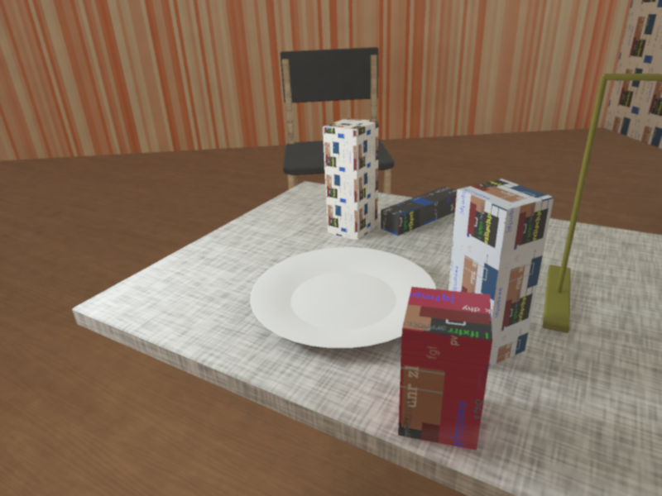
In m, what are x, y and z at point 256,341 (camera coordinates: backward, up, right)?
(-0.587, -0.118, -0.095)

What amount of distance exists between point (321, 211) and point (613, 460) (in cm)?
67.4

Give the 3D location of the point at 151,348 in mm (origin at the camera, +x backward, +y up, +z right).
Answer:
(-603, -131, -235)

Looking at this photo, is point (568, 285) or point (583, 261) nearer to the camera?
point (568, 285)

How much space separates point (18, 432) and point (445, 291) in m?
1.342

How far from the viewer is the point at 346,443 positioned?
1.181 metres

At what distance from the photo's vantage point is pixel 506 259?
0.465 metres

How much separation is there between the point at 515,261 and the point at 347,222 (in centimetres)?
39.5

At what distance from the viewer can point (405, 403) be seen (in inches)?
16.73

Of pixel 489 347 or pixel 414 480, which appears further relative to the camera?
pixel 414 480

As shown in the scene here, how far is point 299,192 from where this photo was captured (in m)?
1.079

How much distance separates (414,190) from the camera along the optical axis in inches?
111.41

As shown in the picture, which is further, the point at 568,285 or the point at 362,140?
the point at 362,140

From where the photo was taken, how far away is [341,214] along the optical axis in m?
0.832

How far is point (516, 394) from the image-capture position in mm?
488

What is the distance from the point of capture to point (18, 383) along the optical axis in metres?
1.428

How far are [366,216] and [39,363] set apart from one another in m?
1.296

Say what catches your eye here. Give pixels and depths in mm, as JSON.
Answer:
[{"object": "box", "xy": [444, 365], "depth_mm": 394}, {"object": "plate", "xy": [338, 297], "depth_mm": 663}]
